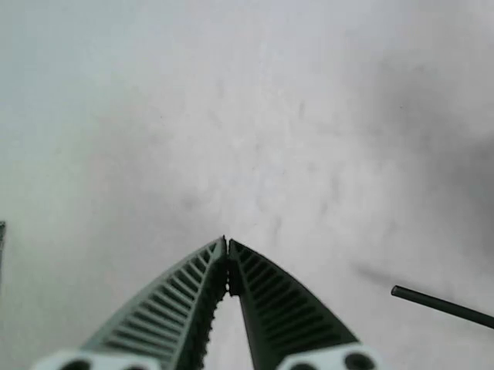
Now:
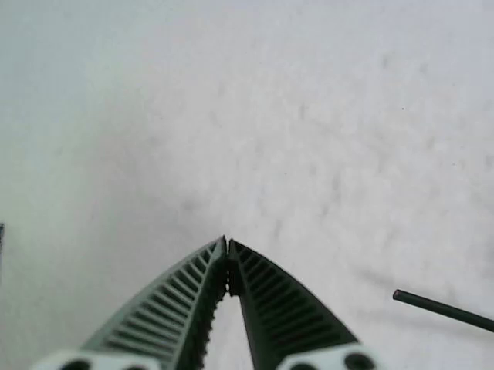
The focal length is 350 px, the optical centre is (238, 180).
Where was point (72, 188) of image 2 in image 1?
[73, 187]
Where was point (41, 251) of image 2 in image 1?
[41, 250]
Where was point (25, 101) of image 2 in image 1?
[25, 101]
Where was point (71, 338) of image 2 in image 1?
[72, 336]
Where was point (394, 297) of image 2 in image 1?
[393, 293]
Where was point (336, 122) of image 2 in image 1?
[334, 120]
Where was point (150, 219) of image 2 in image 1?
[149, 217]
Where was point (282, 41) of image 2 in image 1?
[280, 40]
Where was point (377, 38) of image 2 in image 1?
[374, 37]
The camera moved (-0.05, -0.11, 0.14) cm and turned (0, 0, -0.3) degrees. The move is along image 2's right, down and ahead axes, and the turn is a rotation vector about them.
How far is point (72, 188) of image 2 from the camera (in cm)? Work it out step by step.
In image 1: (73, 187)
Lens distortion: small
Corrected for the turn = (73, 187) rotated by (0, 0, 0.3) degrees = (73, 186)
Disparity in y = 186 − 188 = -2 px, too small to triangulate
Depth ≈ 19.2 cm
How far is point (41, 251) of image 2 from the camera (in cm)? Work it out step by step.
In image 1: (41, 250)
Lens distortion: small
Corrected for the turn = (41, 250) rotated by (0, 0, 0.3) degrees = (41, 249)
Disparity in y = 249 − 251 = -2 px, too small to triangulate
Depth ≈ 18.7 cm
